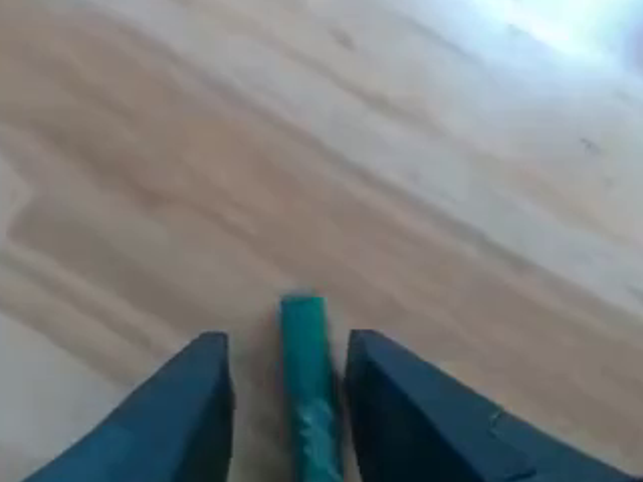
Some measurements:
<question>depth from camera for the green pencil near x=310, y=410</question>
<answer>10.6 centimetres or so.</answer>
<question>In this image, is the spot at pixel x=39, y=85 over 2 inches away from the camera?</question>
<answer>Yes.</answer>
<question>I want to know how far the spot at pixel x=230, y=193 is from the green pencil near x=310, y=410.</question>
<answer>Straight line: 4.6 centimetres.</answer>
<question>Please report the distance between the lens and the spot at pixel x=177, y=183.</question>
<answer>12.5 centimetres from the camera.</answer>
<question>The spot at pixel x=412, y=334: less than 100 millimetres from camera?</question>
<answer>No.</answer>
